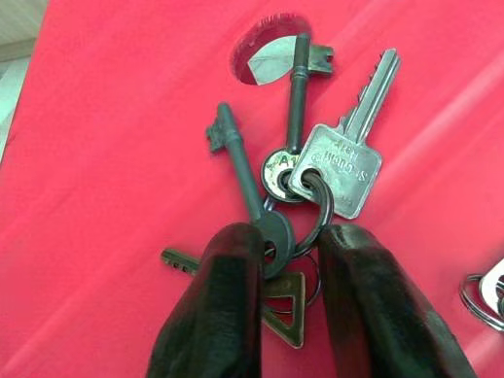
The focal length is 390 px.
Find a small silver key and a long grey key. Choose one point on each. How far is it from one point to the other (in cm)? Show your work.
Small silver key: pixel (337, 151), depth ≈ 11.5 cm
Long grey key: pixel (272, 223), depth ≈ 12.0 cm
Offset in the image plane ≈ 2.9 cm
Depth offset = 12.0 - 11.5 = 0.5 cm
Straight-line distance = √(offset in the image plane² + depth offset²) = √(2.9² + 0.5²) = 2.9 cm
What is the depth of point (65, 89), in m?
0.176
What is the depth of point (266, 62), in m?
0.148
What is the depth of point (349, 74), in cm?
12.8
